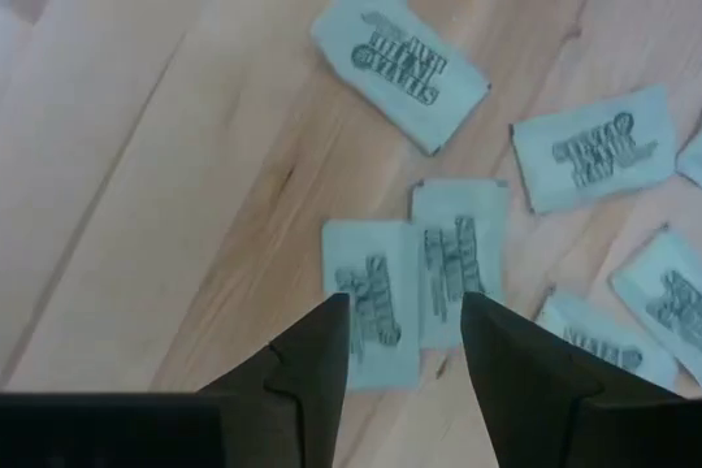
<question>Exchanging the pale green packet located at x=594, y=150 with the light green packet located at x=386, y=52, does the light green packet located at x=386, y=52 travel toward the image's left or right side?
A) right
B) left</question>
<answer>A) right</answer>
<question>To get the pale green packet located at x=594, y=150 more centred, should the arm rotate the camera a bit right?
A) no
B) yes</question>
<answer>B) yes</answer>
